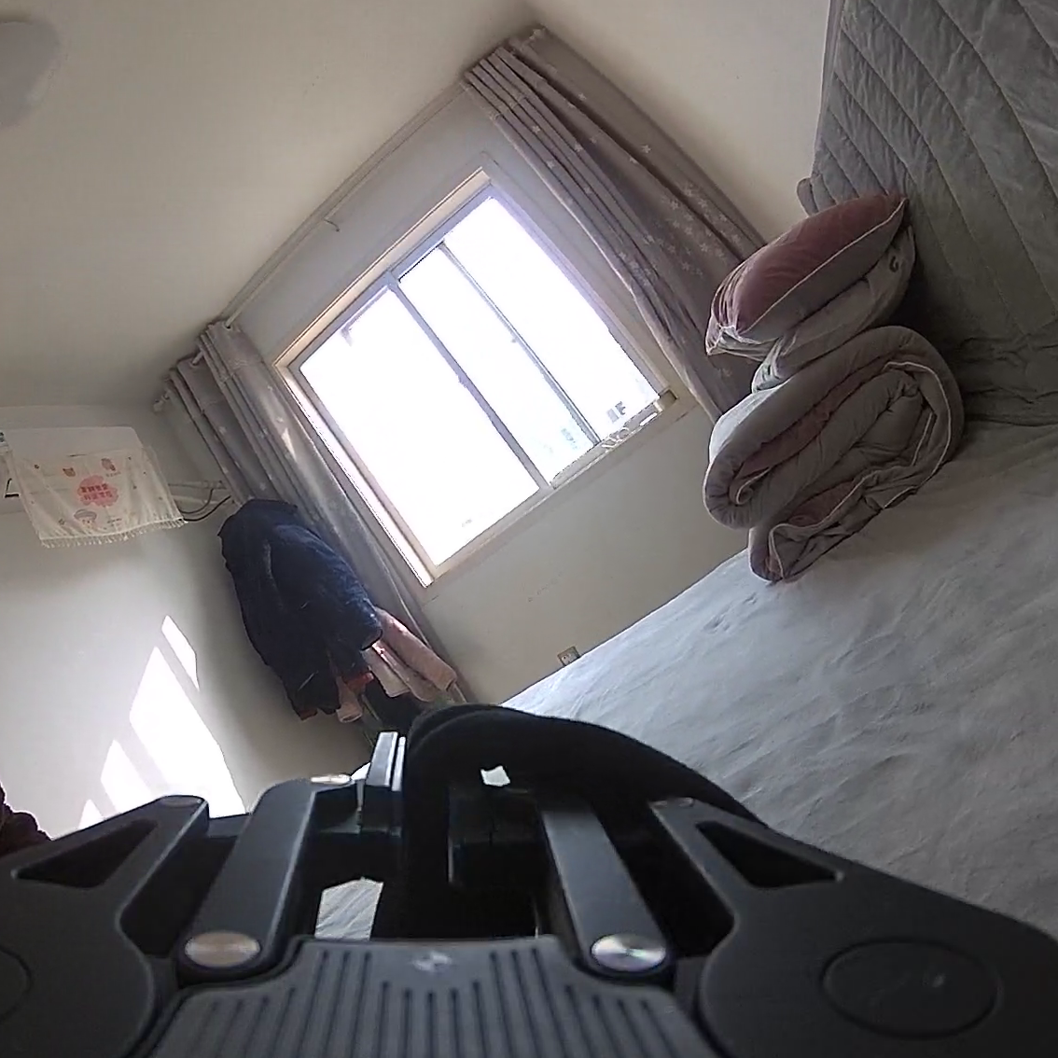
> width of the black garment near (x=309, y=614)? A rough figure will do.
Around 2 feet
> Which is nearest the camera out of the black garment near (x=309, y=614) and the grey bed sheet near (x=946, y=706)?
The grey bed sheet
